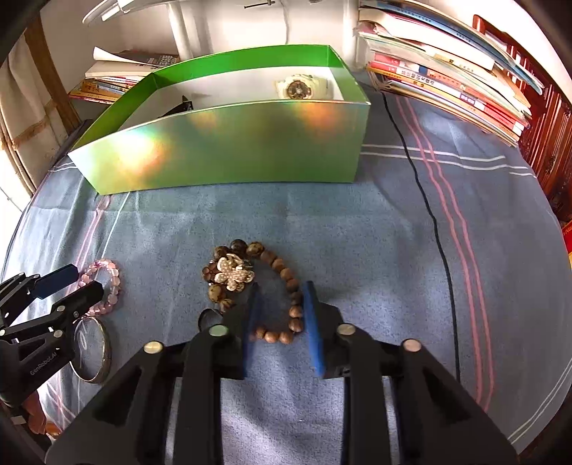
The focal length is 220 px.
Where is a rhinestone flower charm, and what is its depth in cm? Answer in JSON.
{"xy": [231, 267], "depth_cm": 12.8}
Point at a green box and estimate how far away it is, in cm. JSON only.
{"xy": [275, 139], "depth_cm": 13.6}
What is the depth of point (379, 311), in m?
0.118
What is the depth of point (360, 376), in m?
0.053
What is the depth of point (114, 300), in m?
0.127
